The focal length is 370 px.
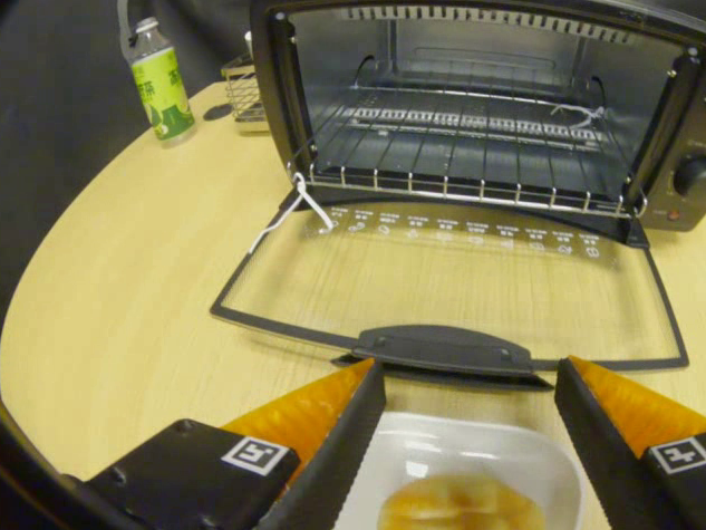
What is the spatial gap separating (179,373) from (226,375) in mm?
41

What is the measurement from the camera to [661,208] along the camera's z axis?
17.9cm

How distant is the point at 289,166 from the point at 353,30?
0.463 feet

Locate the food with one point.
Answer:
(462, 511)

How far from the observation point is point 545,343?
0.601 feet

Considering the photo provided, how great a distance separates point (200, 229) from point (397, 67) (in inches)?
10.61

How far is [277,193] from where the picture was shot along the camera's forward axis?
0.32m

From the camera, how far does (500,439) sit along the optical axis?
14.8cm

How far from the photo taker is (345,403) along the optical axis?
121mm

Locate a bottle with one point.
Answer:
(160, 82)

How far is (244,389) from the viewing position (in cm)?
20.4

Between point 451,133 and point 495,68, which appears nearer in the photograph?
point 451,133

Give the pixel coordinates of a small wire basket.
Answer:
(242, 93)

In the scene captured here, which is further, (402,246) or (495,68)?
(495,68)

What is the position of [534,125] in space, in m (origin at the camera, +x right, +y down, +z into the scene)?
(0.148, -0.137, 0.260)

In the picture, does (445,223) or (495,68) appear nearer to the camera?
(445,223)

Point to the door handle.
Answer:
[437,346]

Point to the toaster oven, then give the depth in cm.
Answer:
[510, 104], 28.8 cm

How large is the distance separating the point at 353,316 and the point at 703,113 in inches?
9.95

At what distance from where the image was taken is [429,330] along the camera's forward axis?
0.539 ft

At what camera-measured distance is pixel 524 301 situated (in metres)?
0.20

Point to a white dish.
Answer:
[532,478]

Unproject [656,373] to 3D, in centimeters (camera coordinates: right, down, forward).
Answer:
(16.8, 8.1, 15.0)
